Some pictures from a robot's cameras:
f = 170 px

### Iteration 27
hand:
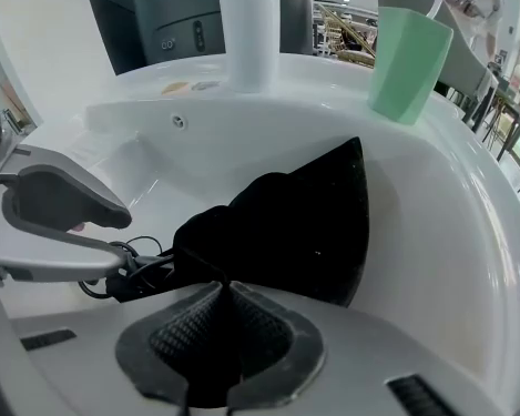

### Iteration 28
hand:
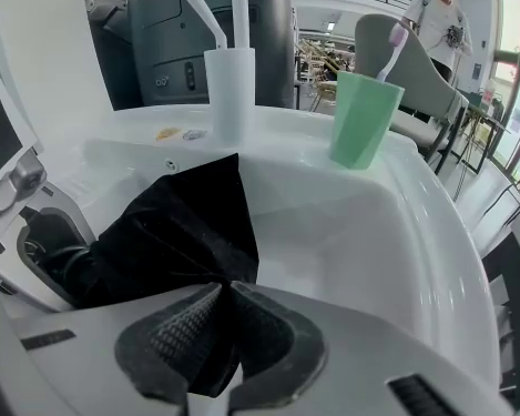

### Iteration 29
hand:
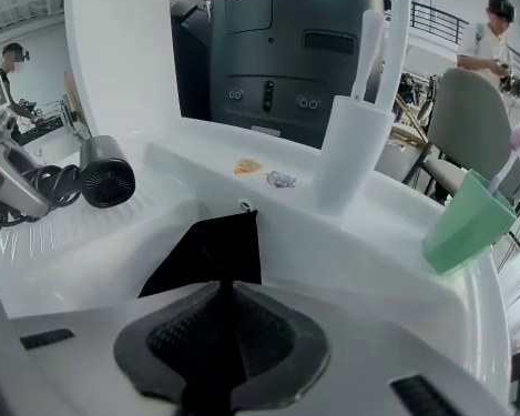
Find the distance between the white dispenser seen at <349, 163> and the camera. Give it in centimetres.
14.2 cm
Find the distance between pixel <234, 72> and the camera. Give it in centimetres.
41.6 cm
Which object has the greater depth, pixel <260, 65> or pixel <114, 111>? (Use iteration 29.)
pixel <260, 65>
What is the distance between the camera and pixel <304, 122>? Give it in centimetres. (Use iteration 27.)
14.6 cm
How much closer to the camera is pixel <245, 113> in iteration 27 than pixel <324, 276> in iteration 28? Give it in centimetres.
7.0 cm
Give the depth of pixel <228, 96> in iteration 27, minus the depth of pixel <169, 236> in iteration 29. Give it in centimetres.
-9.0 cm
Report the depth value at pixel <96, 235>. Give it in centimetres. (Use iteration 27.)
17.8 cm
